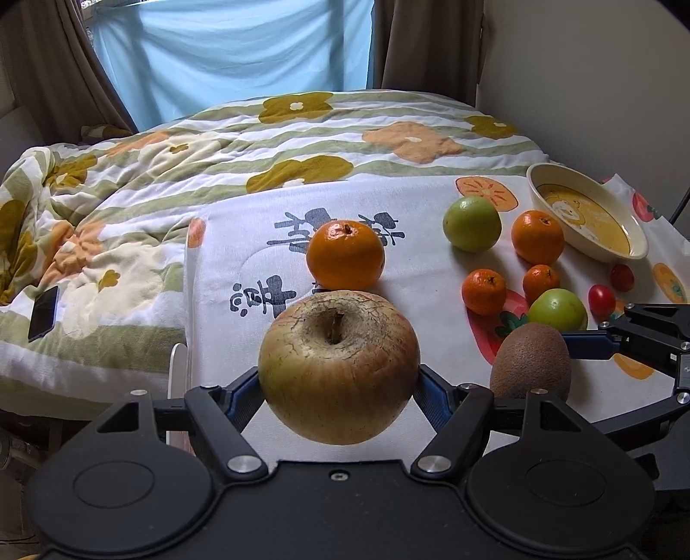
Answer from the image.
<question>Relative to the camera, what is the 3D location of the apple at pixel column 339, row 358? Give three values in centimeters along the axes x right, y up, z backward.</question>
<answer>(0.0, -2.1, -11.3)</answer>
<question>how far is the kiwi from the camera along each axis (x right, y up, z backward)? give three numbers in centimeters.</question>
<answer>(10.1, -3.1, -14.3)</answer>
